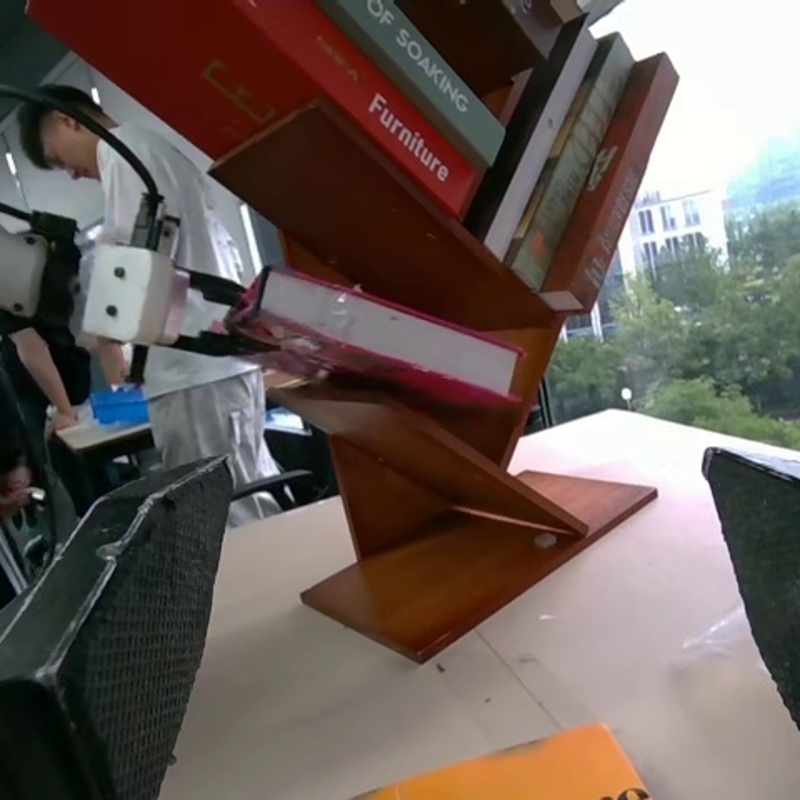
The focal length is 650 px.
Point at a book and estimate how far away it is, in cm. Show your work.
Location: (585, 250)
Endpoints: (590, 174), (635, 192)
Size in pixels = sqrt((635 - 590)^2 + (192 - 174)^2) = 48 px
Actual size ≈ 3.3 cm
Depth = focal length * actual size / size in pixels = 650 * 3.3 / 48 = 44.7 cm
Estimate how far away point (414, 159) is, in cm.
38.8
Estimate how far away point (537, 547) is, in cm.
48.3
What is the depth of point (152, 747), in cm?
6.9
